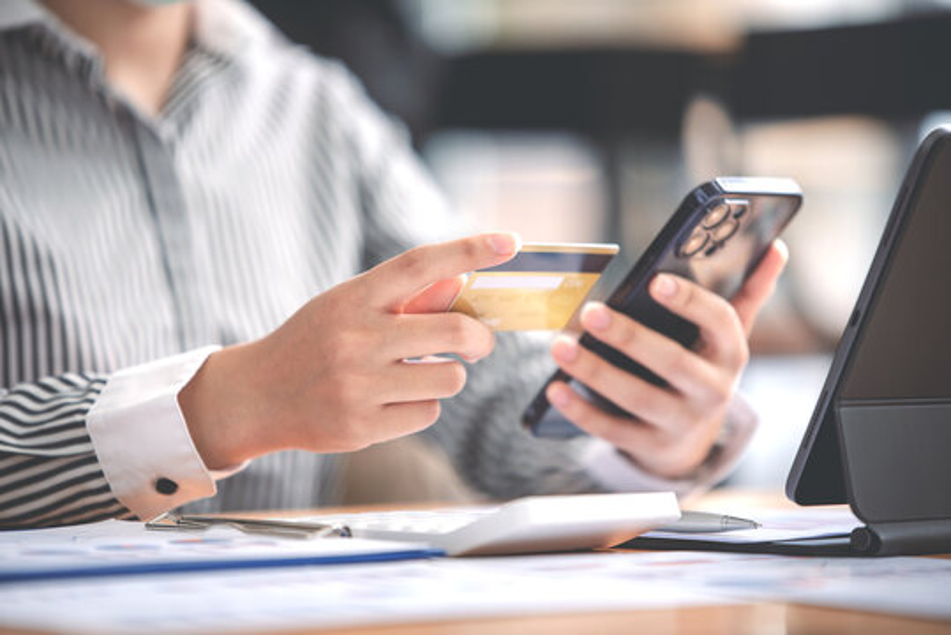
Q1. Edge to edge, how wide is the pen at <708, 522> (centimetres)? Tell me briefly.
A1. 0.8 cm wide.

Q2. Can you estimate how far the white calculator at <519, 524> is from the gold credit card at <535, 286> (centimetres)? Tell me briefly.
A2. About 15.8 cm.

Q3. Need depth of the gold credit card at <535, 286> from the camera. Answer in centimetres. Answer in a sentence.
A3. It's 76.4 cm away.

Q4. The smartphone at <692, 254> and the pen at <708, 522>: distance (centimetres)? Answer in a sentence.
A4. That's roughly 13.8 cm.

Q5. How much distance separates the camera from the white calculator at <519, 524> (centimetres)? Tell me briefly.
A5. Looks like 63.6 cm.

